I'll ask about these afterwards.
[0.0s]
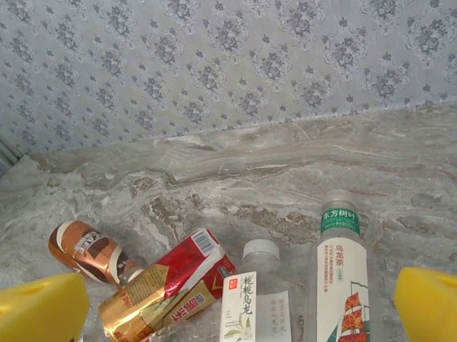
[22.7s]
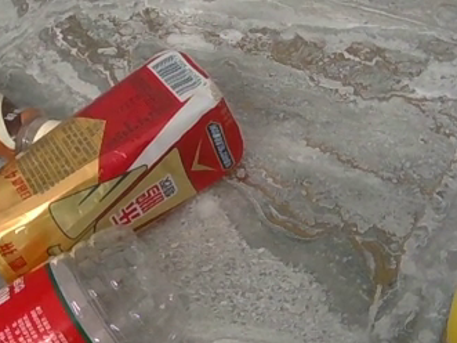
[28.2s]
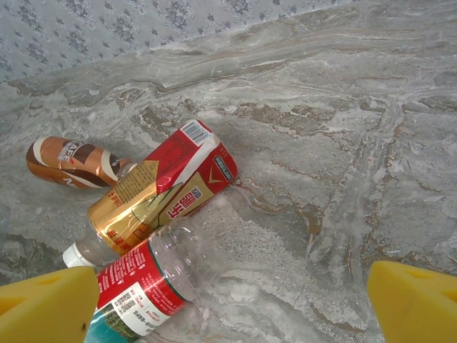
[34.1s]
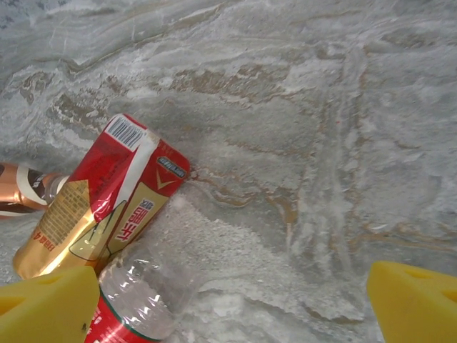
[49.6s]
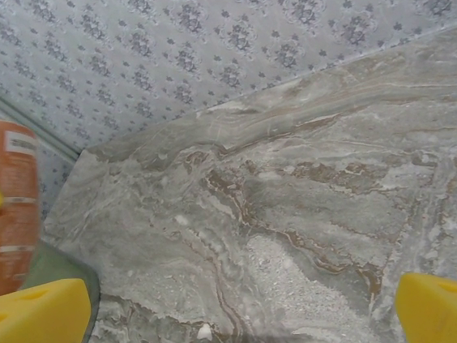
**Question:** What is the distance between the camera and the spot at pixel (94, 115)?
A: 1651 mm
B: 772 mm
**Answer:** B

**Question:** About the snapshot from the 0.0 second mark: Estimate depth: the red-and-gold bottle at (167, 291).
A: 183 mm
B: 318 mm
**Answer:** B

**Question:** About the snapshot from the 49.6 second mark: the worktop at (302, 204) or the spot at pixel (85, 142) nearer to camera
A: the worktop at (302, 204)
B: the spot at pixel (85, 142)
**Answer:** A

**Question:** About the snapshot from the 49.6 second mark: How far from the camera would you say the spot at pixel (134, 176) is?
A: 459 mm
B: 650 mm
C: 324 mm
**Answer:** B

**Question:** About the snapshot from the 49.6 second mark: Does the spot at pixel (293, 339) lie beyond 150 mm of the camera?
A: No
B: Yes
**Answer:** B

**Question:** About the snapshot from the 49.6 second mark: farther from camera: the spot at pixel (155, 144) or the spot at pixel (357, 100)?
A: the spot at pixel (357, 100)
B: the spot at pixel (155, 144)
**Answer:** B

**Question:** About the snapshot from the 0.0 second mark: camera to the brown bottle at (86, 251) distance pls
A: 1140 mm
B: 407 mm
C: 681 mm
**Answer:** B

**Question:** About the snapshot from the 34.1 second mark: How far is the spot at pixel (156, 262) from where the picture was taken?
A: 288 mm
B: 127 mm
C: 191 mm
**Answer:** C

